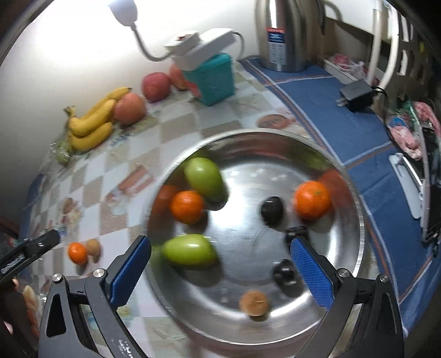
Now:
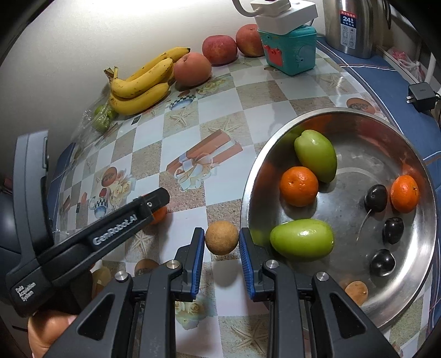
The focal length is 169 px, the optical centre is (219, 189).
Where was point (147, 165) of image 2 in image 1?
[92, 196]
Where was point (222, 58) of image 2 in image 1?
[154, 96]
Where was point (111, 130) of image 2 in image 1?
[70, 164]
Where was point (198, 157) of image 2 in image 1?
[125, 188]
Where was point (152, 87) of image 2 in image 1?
[99, 127]
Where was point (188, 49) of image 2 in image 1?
[129, 89]
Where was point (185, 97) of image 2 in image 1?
[123, 135]
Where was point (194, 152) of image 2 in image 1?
[122, 184]
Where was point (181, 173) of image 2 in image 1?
[113, 202]
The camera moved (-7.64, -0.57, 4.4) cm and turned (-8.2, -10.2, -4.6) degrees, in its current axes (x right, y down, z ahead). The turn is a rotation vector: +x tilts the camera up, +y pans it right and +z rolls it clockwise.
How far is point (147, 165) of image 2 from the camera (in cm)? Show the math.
In image 1: (92, 196)
Lens distortion: too large to triangulate
Depth ≈ 24.5 cm
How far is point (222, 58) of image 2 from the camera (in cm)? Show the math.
In image 1: (154, 96)
Lens distortion: too large to triangulate
Depth ≈ 26.6 cm
